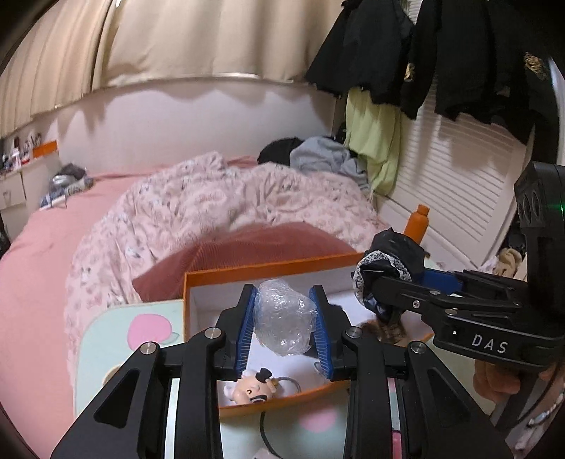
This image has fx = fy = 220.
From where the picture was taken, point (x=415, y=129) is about 708 millimeters away.
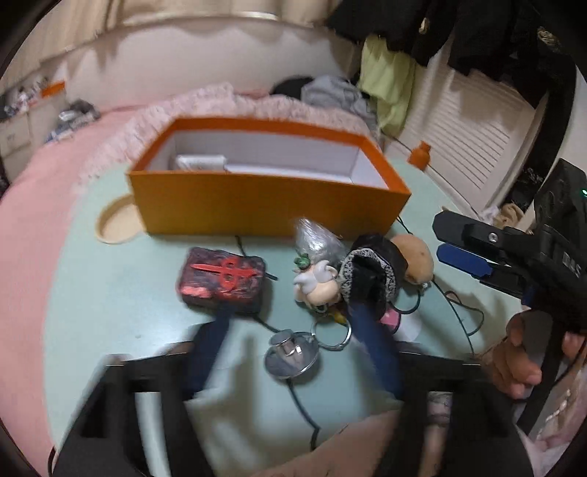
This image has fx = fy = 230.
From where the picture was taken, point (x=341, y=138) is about 260 millimeters away.
